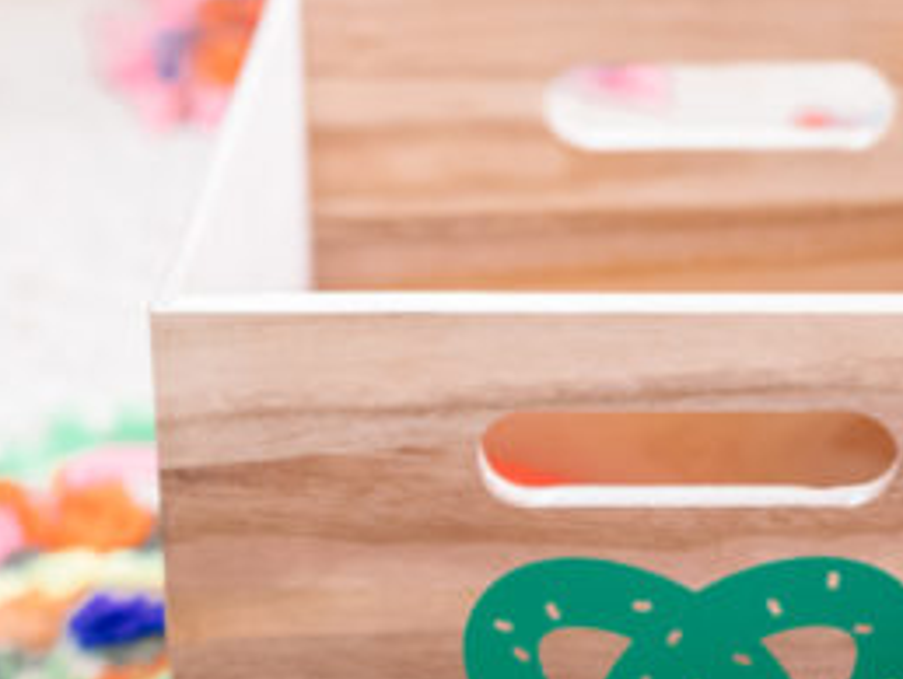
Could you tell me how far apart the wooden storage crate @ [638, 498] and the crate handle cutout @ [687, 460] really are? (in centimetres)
17.9 centimetres

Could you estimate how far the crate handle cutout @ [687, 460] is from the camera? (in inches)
57.5 inches

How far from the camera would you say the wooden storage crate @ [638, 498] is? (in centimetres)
128.2 centimetres

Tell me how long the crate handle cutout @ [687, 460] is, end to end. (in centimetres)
12.3 centimetres

